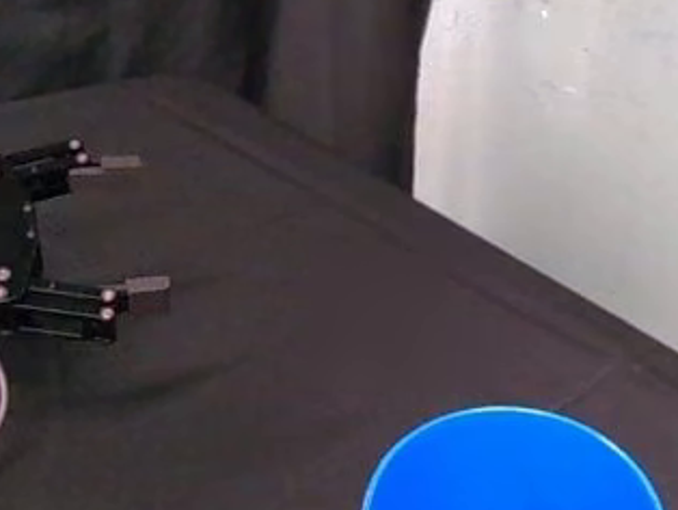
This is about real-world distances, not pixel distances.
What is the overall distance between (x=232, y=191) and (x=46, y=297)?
0.302 m

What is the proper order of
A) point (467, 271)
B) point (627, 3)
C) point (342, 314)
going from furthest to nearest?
point (627, 3) → point (467, 271) → point (342, 314)

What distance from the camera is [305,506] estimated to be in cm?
39.2

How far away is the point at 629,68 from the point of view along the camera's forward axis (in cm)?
78.4

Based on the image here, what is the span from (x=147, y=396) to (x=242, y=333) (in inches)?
2.84

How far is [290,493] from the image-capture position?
39.9cm

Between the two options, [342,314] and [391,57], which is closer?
[342,314]

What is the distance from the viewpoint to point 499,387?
464 mm

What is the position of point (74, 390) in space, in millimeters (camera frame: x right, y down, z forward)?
(-140, 73, 471)

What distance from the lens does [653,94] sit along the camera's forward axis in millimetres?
769

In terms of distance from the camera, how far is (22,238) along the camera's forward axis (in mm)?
392

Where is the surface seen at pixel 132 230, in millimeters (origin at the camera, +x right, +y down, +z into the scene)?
(-140, -15, 619)

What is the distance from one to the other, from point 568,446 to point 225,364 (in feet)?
1.117

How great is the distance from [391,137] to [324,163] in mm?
230

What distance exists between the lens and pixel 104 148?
73.6cm

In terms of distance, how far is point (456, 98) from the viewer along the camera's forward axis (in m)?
0.999

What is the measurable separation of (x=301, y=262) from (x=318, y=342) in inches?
3.60

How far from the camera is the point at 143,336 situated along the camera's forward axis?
51.2 centimetres

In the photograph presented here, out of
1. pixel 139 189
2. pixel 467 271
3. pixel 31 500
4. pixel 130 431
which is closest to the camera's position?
pixel 31 500

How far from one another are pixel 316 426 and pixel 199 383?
74 millimetres

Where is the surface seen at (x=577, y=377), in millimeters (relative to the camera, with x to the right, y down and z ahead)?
(136, 69, 471)

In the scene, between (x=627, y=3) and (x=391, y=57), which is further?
(x=391, y=57)

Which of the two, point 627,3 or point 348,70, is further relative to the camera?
point 348,70
